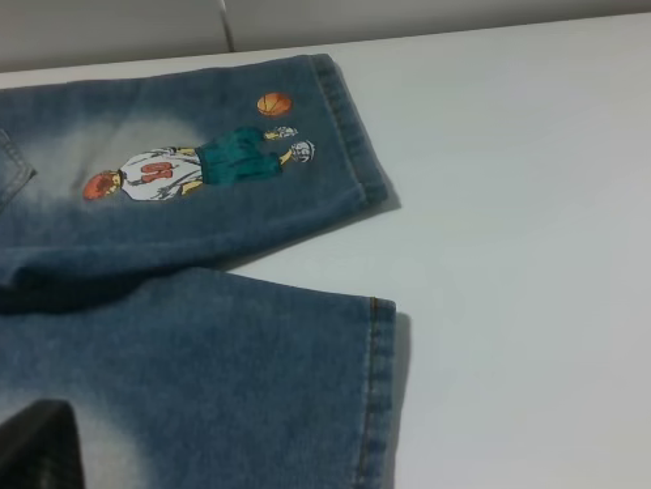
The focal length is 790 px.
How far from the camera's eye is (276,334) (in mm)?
473

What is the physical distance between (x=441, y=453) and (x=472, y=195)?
0.20 meters

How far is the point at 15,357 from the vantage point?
0.48m

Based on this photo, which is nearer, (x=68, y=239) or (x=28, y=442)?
(x=28, y=442)

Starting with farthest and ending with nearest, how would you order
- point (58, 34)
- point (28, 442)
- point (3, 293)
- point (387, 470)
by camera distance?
point (58, 34) → point (3, 293) → point (387, 470) → point (28, 442)

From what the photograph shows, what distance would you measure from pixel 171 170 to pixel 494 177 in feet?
0.76

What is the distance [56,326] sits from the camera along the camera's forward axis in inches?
19.32

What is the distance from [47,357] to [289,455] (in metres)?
0.16

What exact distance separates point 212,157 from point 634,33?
360 mm

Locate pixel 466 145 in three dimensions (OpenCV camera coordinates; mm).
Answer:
(102, -72, 575)

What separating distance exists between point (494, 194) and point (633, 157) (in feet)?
0.34

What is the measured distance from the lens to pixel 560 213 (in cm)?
51.8

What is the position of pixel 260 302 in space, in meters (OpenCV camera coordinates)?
(-0.039, 0.036, 0.488)

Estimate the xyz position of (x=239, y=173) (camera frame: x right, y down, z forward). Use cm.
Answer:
(-6.1, -5.1, 57.6)

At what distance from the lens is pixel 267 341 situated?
470mm

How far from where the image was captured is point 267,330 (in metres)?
0.47

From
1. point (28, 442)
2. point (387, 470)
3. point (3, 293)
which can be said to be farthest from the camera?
point (3, 293)

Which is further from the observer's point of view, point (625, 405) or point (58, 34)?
point (58, 34)

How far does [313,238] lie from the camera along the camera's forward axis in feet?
1.73

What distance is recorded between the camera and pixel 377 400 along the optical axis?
43.3cm

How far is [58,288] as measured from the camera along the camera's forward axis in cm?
50.0

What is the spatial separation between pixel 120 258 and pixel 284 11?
0.939 feet

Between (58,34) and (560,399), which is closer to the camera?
(560,399)
